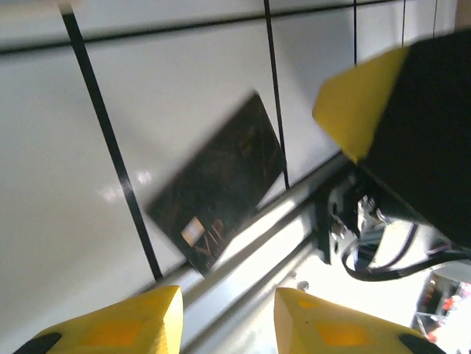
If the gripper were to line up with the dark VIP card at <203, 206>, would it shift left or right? Left.
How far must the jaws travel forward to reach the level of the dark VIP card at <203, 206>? 6.0 cm.
